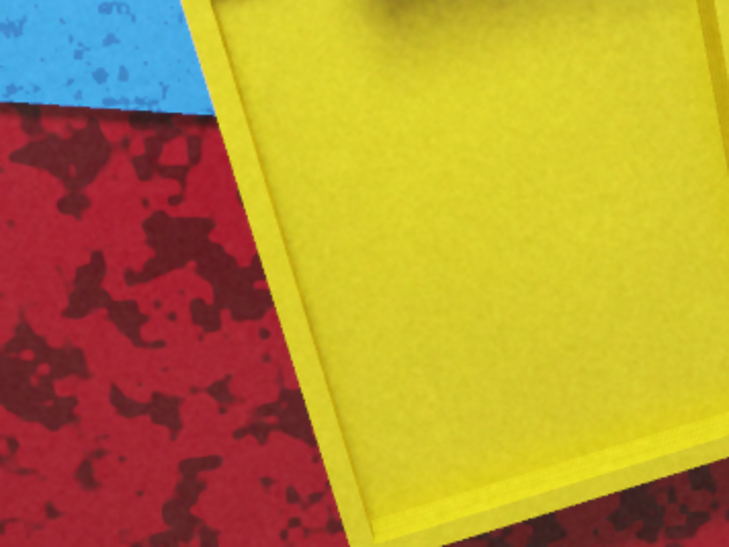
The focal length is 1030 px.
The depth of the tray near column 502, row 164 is 18 cm.
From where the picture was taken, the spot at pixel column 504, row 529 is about 20 cm away.
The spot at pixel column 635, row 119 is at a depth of 18 cm.
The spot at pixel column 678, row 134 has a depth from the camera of 18 cm.
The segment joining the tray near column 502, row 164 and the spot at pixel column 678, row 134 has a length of 3 cm.
